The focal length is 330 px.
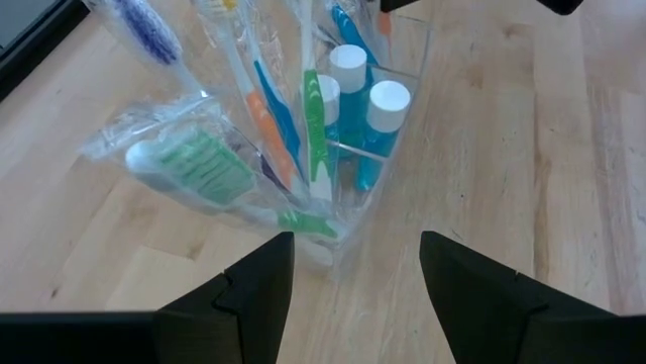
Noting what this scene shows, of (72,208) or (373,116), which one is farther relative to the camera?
(72,208)

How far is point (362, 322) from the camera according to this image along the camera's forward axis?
21.7 centimetres

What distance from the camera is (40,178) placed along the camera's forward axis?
0.27m

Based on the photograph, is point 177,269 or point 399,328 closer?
point 399,328

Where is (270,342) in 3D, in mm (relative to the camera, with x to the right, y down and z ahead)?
(-14, 38, 79)

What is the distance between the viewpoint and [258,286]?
69mm

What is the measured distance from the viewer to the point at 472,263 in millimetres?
79

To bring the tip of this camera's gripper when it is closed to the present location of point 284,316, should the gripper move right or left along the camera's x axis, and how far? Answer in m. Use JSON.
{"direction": "left", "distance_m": 0.022}

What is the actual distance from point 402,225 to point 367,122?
9.2 centimetres

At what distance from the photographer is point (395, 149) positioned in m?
0.28

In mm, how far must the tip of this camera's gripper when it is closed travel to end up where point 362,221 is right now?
141

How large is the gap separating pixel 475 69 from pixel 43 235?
402 mm

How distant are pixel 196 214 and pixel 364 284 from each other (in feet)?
0.46

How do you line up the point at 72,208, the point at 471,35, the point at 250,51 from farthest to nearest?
the point at 471,35 → the point at 72,208 → the point at 250,51

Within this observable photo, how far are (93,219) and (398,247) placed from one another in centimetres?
23.8

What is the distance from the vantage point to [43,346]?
3.6cm

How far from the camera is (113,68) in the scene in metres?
0.33

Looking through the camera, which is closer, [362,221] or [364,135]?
[364,135]

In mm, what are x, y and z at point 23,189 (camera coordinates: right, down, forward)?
(-251, 4, 269)

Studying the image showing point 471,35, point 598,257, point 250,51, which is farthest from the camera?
point 471,35

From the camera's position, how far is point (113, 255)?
242 mm

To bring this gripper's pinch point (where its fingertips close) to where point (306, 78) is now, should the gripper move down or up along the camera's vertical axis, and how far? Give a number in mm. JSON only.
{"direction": "up", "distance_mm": 76}

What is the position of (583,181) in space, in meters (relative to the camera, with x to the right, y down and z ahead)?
(0.207, -0.003, 0.260)

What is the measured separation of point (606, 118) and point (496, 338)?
0.32 meters

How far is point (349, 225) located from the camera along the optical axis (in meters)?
0.24

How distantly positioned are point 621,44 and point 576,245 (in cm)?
23.9

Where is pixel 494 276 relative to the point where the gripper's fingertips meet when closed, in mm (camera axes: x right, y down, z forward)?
(27, 1, -38)
